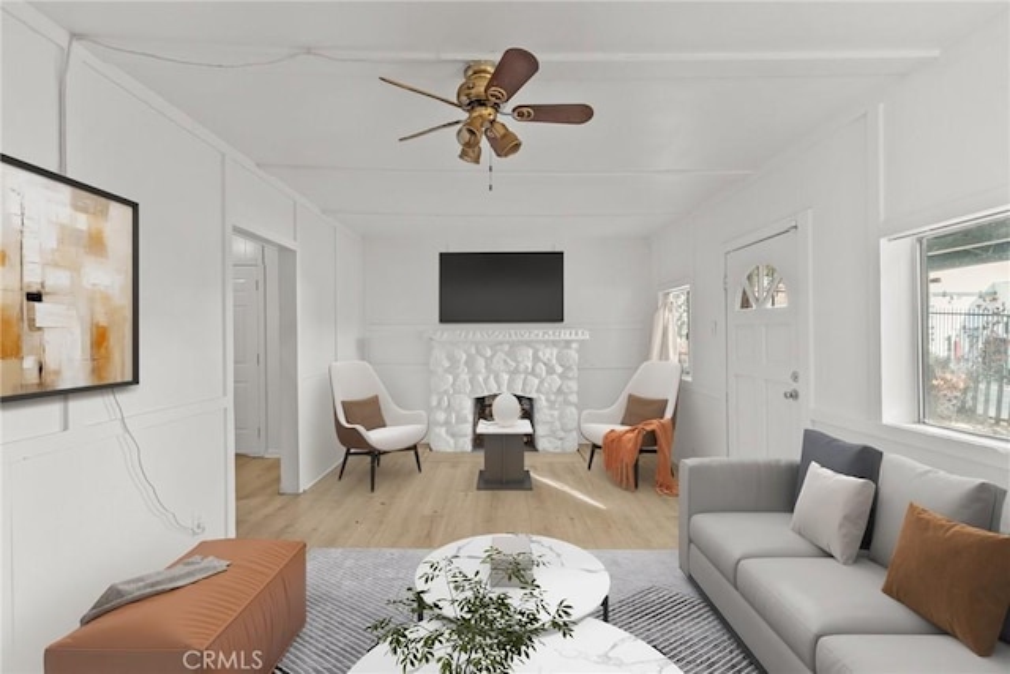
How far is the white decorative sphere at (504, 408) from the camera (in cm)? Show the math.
Opposite edges: (506, 391), (506, 425)
Actual size ≈ 30.1 cm
Apparent size = 425 - 391 = 34 px
Focal length ≈ 550 px
Distance = focal length * actual size / apparent size = 550 * 30.1 / 34 = 486.9 cm
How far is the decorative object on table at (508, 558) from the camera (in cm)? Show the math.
Opposite edges: (511, 534), (511, 587)
Actual size ≈ 20.9 cm
Apparent size = 587 - 534 = 53 px
Distance = focal length * actual size / apparent size = 550 * 20.9 / 53 = 216.9 cm
